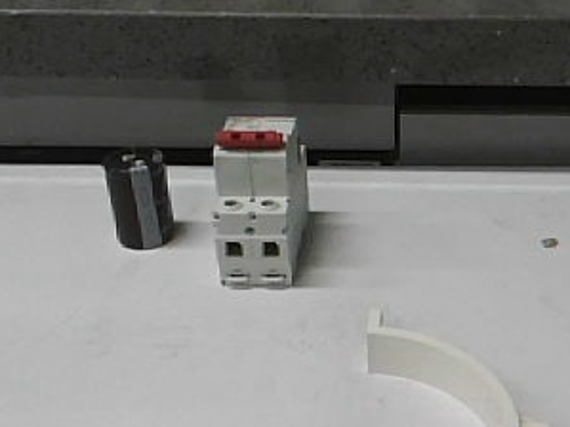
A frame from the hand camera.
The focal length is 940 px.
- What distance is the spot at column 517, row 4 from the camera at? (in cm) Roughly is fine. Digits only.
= 52
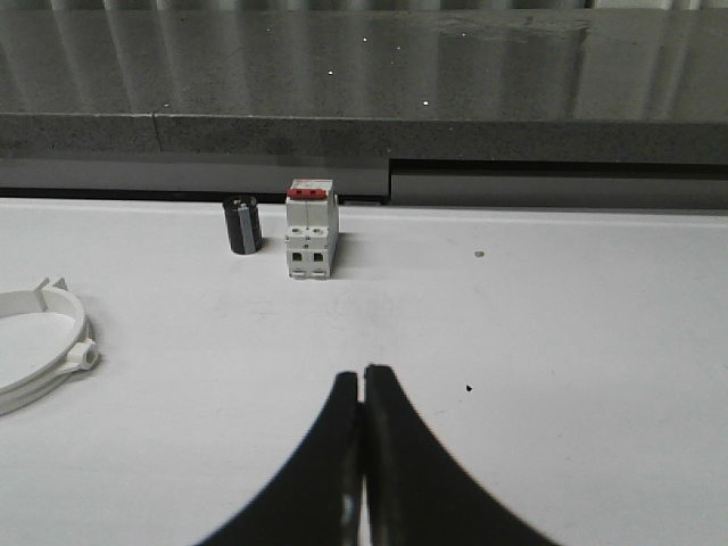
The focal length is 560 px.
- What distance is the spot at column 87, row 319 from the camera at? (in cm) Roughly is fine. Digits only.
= 42
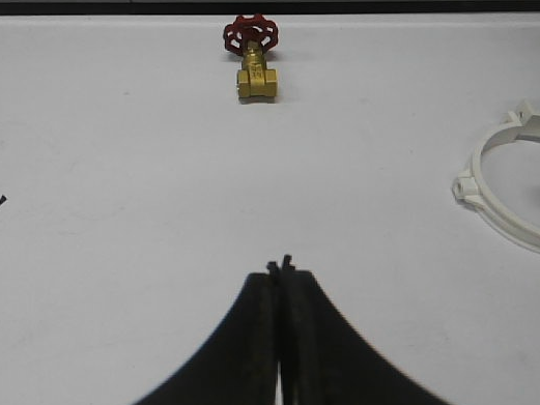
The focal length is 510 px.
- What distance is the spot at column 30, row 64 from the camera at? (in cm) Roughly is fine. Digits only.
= 47
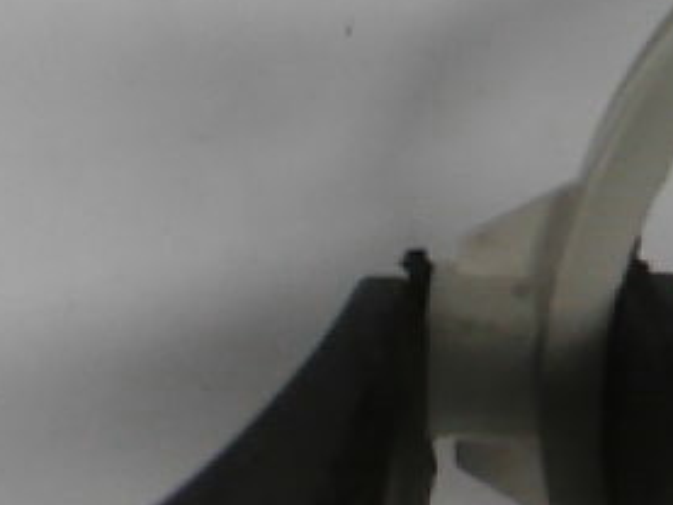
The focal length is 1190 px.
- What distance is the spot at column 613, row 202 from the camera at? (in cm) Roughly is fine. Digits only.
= 12
